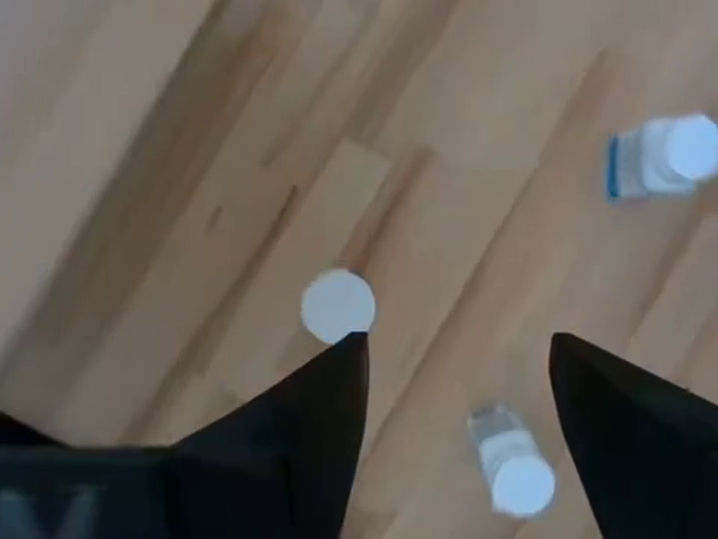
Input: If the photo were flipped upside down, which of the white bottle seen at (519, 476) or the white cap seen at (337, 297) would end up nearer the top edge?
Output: The white bottle.
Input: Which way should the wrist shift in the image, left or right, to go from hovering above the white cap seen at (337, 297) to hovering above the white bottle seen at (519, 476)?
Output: Right.
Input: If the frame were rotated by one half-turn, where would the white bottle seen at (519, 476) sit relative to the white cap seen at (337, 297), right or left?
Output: Left.
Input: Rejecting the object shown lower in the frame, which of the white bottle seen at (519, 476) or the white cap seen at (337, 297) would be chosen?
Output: The white cap.
